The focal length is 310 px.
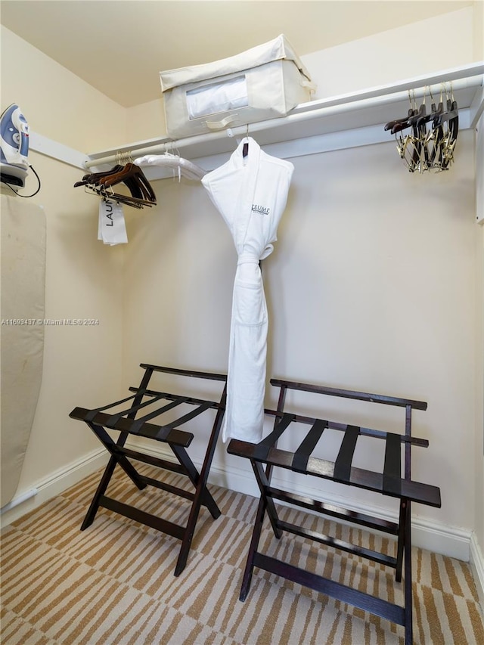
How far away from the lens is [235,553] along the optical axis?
1.50 metres

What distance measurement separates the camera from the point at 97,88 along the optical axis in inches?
80.1

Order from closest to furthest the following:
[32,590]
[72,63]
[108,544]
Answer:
[32,590] → [108,544] → [72,63]

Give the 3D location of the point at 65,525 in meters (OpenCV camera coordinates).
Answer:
(-0.93, 1.07, 1.66)

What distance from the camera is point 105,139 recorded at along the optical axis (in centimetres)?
212

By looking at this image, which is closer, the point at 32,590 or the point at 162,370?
the point at 32,590

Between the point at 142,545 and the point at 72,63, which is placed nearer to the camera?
the point at 142,545

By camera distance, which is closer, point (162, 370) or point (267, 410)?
point (267, 410)

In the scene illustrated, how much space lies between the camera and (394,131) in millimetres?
1209

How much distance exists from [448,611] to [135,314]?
224cm

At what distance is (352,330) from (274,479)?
996 mm

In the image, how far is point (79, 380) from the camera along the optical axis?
2.03 m

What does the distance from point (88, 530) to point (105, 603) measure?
0.46 meters

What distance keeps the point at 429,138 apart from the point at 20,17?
1968 millimetres

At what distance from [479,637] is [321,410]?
97cm

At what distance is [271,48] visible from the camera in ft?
4.24

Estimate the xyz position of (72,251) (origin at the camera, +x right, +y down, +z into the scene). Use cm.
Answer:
(-105, -44, 196)

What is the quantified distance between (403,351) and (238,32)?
1812 millimetres

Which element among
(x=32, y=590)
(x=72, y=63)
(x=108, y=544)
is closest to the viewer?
(x=32, y=590)

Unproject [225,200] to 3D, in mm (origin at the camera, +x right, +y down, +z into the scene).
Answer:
(-75, -564, 1446)

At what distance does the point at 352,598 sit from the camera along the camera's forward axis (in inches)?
44.5

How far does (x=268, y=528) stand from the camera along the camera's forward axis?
1.66m

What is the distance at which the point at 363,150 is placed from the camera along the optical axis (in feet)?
5.22
